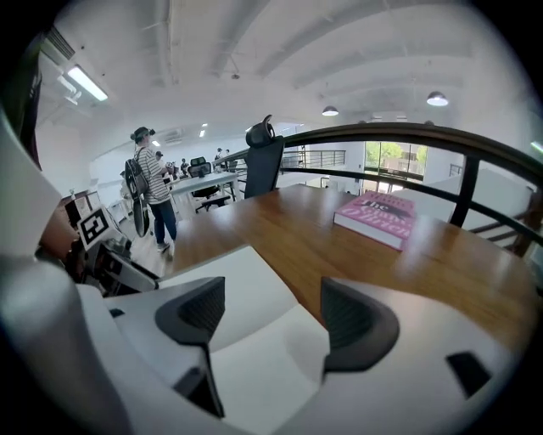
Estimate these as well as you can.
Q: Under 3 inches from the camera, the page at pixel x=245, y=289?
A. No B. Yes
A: A
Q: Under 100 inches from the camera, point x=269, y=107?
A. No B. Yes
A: A
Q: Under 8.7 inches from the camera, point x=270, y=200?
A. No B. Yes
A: A
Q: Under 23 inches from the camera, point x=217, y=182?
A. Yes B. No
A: B
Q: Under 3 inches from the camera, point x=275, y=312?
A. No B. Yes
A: A
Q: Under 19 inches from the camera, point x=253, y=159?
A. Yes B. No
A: B
